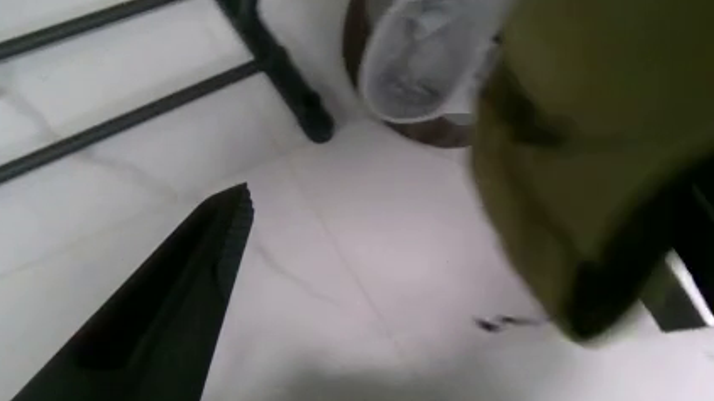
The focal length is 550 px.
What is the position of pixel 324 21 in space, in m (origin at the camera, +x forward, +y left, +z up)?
(0.865, 0.047, 0.278)

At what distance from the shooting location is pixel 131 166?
0.724 m

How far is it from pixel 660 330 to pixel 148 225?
0.805 meters

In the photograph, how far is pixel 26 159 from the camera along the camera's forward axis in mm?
690

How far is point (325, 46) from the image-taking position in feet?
2.797

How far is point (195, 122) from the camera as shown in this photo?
0.764 meters

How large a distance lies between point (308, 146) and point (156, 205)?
8.51 inches

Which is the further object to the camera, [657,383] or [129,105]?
[657,383]

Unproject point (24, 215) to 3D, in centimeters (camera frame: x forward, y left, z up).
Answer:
(67.7, 38.2, -1.8)

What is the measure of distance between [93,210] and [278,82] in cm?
28.8

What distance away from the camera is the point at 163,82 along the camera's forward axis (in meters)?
0.771

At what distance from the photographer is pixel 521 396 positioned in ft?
2.525

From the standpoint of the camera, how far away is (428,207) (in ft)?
2.702

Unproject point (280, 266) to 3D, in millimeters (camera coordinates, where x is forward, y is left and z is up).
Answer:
(735, 97, -87)

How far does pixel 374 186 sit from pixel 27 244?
433mm

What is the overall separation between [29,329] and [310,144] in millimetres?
403

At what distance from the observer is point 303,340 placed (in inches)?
28.05

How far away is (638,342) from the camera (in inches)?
33.27

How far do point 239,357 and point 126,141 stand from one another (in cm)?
31.0

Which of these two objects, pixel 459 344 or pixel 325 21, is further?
pixel 325 21

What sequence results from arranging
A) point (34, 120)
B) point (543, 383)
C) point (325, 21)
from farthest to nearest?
point (325, 21) > point (543, 383) > point (34, 120)

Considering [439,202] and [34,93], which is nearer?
[34,93]

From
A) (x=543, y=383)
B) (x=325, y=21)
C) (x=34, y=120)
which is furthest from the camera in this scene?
(x=325, y=21)
